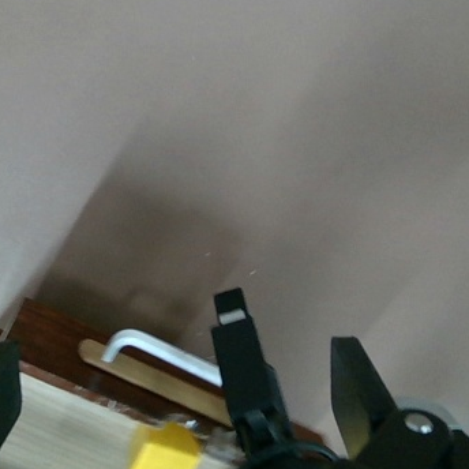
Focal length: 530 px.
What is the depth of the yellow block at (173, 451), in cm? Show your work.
True size ≈ 6.0 cm
Edge pixels: (131, 451), (199, 451)
Size in the image = 199 − 131 = 68 px
Distance = focal length × true size / size in the image = 530 × 6.0 / 68 = 46.8 cm
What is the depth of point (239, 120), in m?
0.528
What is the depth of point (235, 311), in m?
0.398
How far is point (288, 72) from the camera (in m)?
0.515
